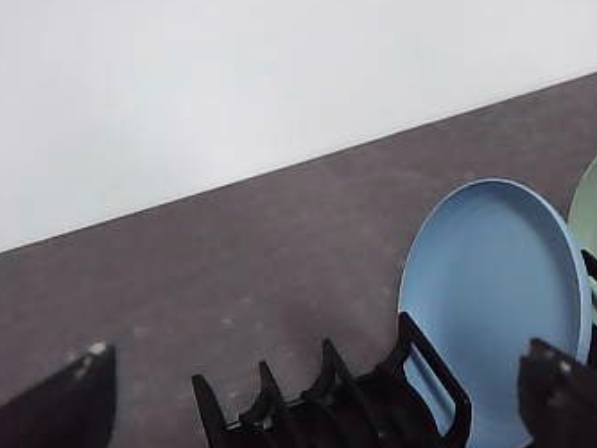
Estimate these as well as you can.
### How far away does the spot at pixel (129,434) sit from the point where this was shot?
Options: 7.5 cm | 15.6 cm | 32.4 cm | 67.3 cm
67.3 cm

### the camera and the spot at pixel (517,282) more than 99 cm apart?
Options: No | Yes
No

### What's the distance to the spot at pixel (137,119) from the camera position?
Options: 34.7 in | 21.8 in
34.7 in

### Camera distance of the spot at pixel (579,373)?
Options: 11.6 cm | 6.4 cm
11.6 cm

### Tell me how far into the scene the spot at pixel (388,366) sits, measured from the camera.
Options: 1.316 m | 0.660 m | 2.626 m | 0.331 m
0.660 m

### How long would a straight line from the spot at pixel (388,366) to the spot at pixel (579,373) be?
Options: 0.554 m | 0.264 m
0.554 m

